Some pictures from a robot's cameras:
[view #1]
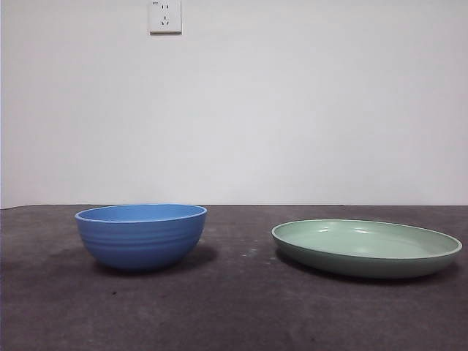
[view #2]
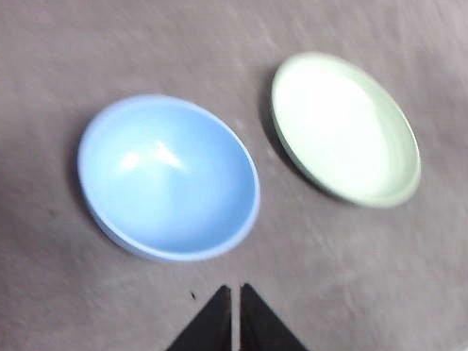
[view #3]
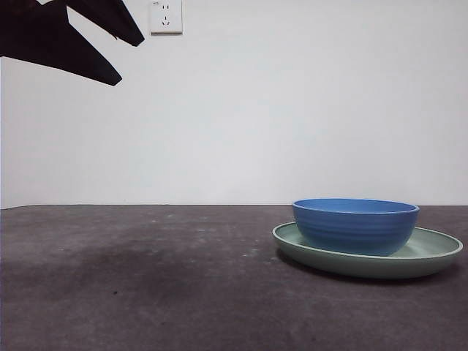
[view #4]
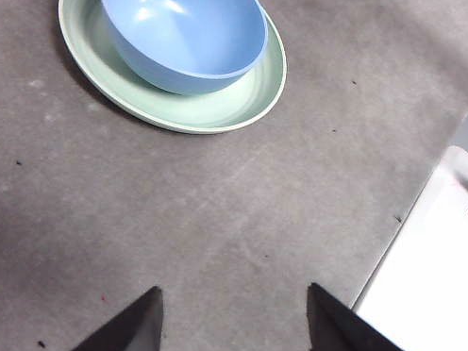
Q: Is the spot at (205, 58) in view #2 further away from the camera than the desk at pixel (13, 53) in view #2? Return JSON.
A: {"result": true}
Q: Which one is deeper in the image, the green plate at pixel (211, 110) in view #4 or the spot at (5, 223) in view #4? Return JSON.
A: {"result": "green plate at pixel (211, 110) in view #4"}
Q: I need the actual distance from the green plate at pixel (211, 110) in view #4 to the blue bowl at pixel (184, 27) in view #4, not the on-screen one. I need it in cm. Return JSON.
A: {"result_cm": 9.0}
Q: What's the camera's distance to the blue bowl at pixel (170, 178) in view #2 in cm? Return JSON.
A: {"result_cm": 36.6}
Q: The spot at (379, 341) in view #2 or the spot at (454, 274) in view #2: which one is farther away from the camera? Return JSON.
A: {"result": "spot at (454, 274) in view #2"}
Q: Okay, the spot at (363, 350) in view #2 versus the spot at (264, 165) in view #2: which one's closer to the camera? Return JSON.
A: {"result": "spot at (363, 350) in view #2"}
